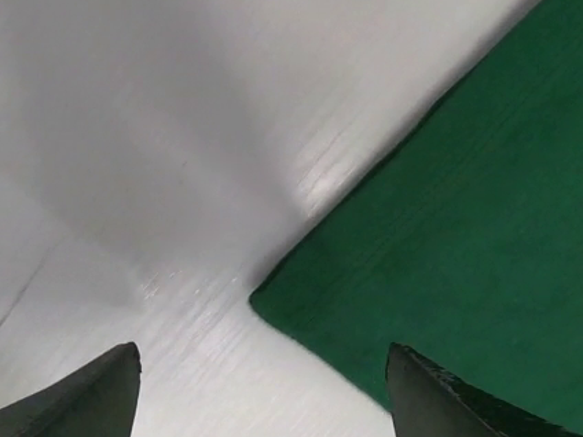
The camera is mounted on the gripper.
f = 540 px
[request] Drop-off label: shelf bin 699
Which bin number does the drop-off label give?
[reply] 699
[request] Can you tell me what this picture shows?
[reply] A corner of green fabric lies on a scuffed whitish surface, with two dark gripper fingers poking in at the bottom.
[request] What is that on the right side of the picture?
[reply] A piece of green cloth
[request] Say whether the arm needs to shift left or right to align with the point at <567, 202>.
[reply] Right, that's it.
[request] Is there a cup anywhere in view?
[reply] No
